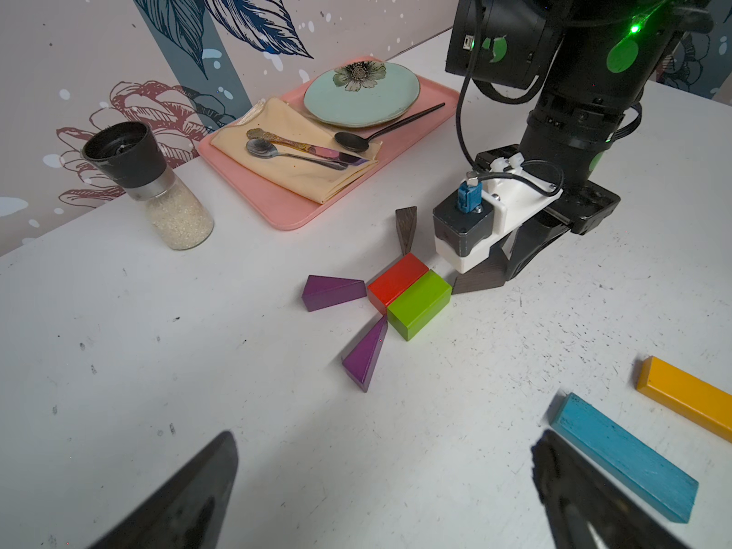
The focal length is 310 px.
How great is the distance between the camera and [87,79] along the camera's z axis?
41.4 centimetres

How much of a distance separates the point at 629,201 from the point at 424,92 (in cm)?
36.0

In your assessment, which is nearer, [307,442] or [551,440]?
[551,440]

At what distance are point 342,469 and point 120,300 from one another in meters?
0.31

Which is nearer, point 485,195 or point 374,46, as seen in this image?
point 485,195

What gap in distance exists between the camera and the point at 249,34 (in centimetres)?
49.5

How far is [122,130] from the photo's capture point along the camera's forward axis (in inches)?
13.04

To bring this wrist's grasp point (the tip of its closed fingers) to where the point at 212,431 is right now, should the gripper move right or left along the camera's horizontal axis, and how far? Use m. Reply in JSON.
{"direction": "left", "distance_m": 0.141}

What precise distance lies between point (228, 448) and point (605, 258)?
386mm

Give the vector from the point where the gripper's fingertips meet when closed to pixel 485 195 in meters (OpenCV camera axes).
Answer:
(0.075, -0.098, 0.105)

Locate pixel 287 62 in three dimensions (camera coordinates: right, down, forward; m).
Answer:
(-0.138, -0.354, 0.551)

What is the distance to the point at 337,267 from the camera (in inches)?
14.27

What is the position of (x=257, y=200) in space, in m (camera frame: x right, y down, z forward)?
(-0.149, -0.097, 0.435)

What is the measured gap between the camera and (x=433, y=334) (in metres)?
0.30

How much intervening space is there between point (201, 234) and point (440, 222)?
32.3 centimetres

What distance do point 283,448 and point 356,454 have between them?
6.2 cm

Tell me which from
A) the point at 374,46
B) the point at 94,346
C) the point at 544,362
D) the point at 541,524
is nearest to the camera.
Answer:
the point at 541,524

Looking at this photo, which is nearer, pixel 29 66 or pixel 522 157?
pixel 522 157

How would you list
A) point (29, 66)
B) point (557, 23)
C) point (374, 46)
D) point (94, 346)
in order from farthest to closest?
point (374, 46) > point (29, 66) > point (94, 346) > point (557, 23)

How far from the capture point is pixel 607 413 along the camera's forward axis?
248 millimetres

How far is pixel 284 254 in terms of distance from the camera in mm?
382

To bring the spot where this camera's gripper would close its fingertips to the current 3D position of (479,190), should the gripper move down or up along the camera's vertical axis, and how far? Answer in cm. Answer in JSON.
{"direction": "up", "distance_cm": 9.9}

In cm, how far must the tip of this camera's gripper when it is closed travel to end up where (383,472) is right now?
18.2

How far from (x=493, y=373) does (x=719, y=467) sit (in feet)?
0.55

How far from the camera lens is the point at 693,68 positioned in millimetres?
493

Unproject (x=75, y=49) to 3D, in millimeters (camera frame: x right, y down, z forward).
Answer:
(-355, -259, 394)

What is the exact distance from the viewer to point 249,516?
0.25m
